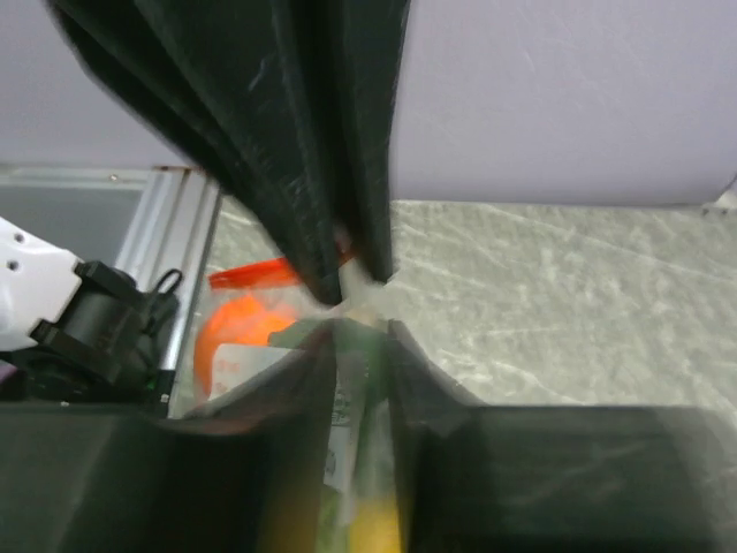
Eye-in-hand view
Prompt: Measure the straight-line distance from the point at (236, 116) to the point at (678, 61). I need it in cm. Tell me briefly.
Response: The distance is about 59.8 centimeters.

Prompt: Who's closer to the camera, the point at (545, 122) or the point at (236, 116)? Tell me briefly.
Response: That would be the point at (236, 116).

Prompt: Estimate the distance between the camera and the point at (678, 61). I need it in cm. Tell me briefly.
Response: Looks like 49.8 centimeters.

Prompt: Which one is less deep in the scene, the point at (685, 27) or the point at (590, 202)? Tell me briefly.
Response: Should be the point at (685, 27).

